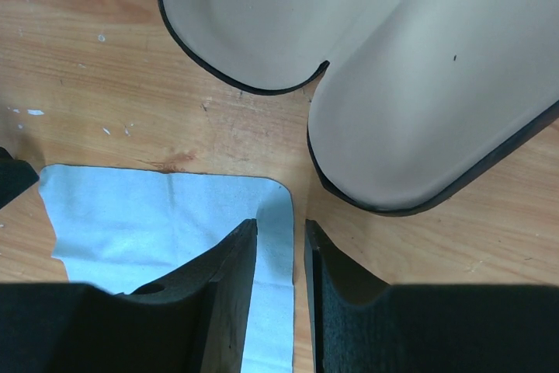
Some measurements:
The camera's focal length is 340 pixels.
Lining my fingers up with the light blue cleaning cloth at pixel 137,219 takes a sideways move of 7.3 cm left.
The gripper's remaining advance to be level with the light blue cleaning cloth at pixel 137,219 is 1.4 cm.
